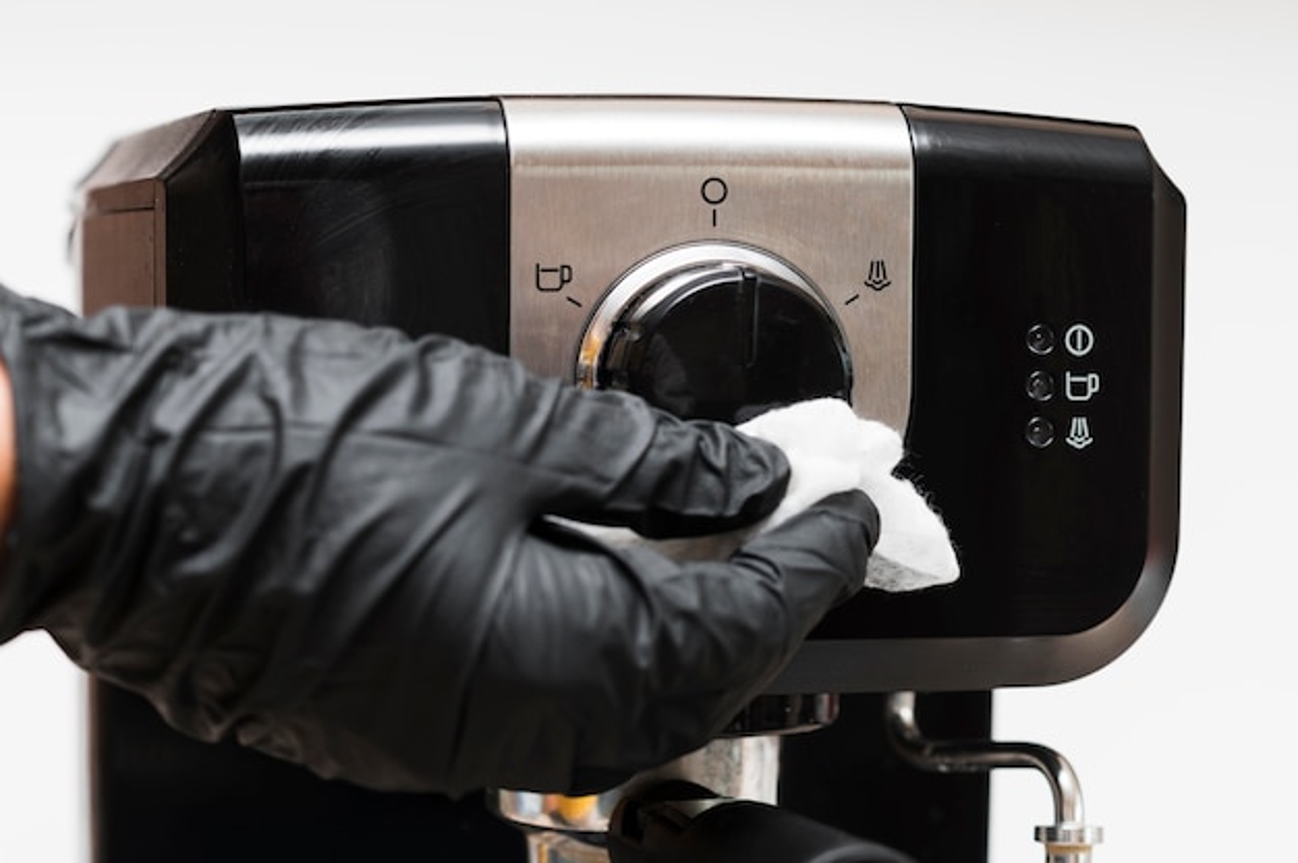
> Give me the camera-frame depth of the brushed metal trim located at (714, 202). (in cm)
Roughly 65 cm
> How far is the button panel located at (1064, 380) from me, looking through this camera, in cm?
Roughly 68 cm
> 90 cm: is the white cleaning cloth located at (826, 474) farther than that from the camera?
No
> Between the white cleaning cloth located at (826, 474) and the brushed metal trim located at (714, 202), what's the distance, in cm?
Roughly 8 cm
